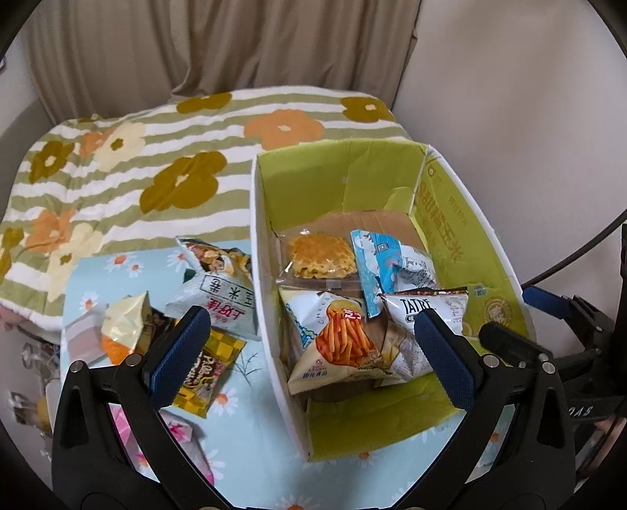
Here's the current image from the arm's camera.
> I need to know if the blue packet at column 386, row 267 is closer than 10 centimetres to the camera. Answer yes or no.
no
> Do you think the striped floral blanket at column 157, row 157 or the spot at column 319, row 348 is closer to the camera?
the spot at column 319, row 348
> Find the distance between the grey-white bag at column 220, row 294 and the camera. Give it in centimetres.
roughly 22.7 centimetres
> Estimate the depth separation of the waffle packet at column 319, row 257 relative to the cardboard box at column 255, row 220. Give it in centimetres.
roughly 6.6 centimetres
> What depth does the camera see the yellow bag at column 125, row 326 at? Give it in centimetres.
roughly 18.4 centimetres
> Judging from the image, how far is the cardboard box at column 255, row 220 from the grey-white bag at column 220, row 294? Give it in centimetres.
roughly 8.6 centimetres
